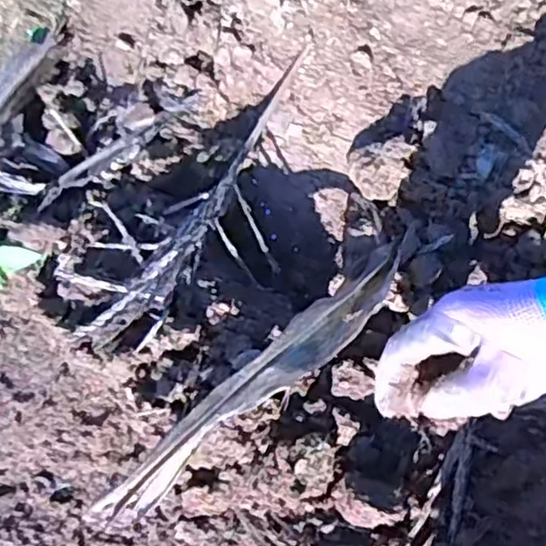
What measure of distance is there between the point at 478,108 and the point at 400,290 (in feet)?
0.590

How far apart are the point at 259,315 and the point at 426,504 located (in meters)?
0.173

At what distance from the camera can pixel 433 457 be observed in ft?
1.481

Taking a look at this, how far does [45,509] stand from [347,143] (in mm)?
363

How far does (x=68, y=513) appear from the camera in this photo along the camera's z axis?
48.4 centimetres

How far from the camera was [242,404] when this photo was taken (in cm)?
41.7

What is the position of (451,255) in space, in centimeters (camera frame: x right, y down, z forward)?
(13.9, -1.4, 50.3)

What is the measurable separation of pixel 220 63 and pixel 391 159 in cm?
18.5

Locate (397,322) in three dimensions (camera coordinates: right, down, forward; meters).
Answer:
(0.097, 0.038, 0.499)

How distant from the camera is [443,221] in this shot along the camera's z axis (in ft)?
1.701

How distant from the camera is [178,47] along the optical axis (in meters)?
0.598

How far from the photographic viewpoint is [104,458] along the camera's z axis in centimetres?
48.5

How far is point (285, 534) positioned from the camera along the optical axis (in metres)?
0.446

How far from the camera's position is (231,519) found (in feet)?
1.485

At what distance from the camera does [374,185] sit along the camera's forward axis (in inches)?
20.28

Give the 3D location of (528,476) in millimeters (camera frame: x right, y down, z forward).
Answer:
(173, 138, 427)
